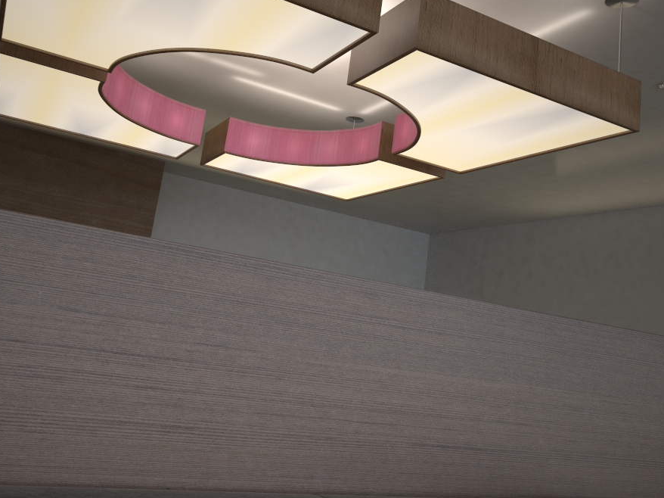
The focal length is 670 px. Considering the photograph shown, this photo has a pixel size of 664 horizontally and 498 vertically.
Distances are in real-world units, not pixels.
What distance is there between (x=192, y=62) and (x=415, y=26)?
2304 millimetres

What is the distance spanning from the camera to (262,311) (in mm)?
1198

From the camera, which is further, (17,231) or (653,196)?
(653,196)

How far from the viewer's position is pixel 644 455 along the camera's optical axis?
1.64 meters

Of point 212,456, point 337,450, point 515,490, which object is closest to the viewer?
point 212,456

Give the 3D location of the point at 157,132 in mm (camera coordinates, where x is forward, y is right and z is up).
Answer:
(3728, -989, 657)

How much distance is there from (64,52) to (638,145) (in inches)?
150

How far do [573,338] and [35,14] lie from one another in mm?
2127

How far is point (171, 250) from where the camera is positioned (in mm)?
1124

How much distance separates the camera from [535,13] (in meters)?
3.07

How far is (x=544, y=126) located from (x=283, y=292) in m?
2.03

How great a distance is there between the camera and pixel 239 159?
4126 mm

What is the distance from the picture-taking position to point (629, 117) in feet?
9.01

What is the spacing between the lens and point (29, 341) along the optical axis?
1.01 meters

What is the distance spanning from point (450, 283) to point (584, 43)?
5604 millimetres

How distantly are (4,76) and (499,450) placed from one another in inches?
112

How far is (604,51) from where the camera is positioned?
3.37 m

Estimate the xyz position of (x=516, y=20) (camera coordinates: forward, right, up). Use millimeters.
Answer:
(3162, 894, 1099)

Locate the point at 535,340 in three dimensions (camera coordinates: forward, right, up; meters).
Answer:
(1.50, 0.45, -0.20)

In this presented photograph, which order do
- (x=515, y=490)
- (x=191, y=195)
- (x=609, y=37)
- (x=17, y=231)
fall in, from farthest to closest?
(x=191, y=195), (x=609, y=37), (x=515, y=490), (x=17, y=231)

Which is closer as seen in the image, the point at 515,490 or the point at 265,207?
the point at 515,490

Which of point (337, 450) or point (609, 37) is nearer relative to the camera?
point (337, 450)

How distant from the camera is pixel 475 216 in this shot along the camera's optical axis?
7705mm
